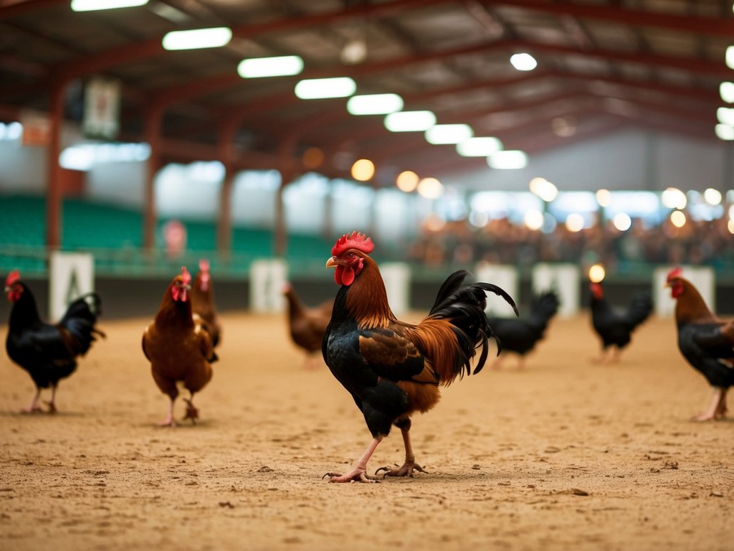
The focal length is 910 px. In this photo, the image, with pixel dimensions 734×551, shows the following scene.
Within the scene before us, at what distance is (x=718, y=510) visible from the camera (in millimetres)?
5265

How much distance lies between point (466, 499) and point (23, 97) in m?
27.4

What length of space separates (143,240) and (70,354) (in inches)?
842

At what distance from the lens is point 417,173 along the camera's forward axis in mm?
45431

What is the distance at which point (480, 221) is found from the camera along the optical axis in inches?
1737

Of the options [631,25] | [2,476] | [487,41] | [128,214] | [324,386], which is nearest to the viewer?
[2,476]

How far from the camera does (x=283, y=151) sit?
36.2 meters

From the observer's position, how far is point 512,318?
1529cm

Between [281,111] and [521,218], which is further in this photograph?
[521,218]

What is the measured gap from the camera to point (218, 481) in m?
6.10

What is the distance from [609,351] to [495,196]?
27276 millimetres

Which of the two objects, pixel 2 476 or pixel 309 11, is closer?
pixel 2 476

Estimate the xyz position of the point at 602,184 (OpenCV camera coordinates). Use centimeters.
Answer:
(1078, -415, 4153)

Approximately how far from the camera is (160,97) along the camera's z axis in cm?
2903

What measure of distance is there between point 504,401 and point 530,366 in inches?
168

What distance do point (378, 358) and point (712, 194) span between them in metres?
36.7

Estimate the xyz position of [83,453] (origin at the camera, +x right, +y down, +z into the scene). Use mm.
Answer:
(-2223, 1391, 7189)

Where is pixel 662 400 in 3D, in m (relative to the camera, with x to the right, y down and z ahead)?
(3.55, 1.50, 10.89)

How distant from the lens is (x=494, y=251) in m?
33.7

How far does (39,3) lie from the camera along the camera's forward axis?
18133 millimetres

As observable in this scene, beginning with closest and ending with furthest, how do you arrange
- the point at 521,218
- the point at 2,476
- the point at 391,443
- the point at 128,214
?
1. the point at 2,476
2. the point at 391,443
3. the point at 128,214
4. the point at 521,218

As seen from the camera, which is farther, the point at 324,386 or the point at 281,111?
the point at 281,111

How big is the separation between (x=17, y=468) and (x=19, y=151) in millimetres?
29433
